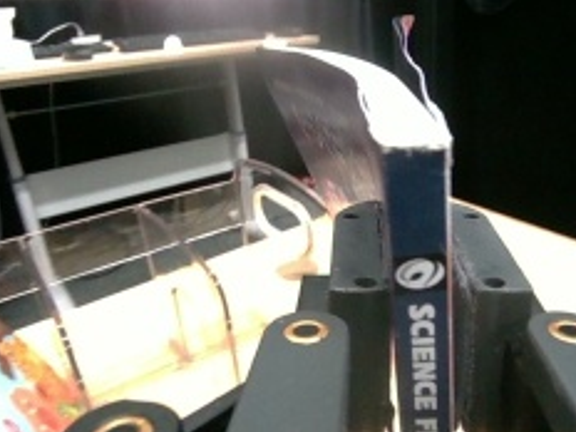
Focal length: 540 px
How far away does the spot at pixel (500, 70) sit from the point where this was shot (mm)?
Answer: 1482 mm.
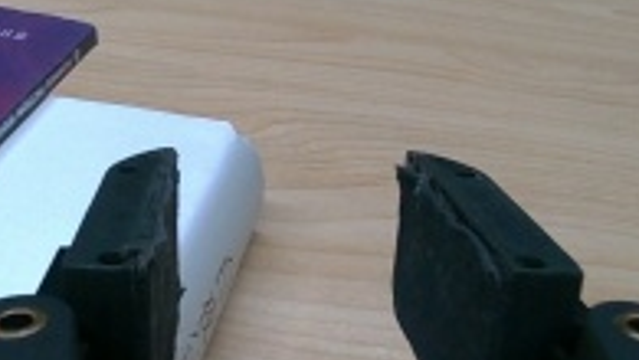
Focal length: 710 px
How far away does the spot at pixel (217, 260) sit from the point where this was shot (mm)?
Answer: 177 mm.
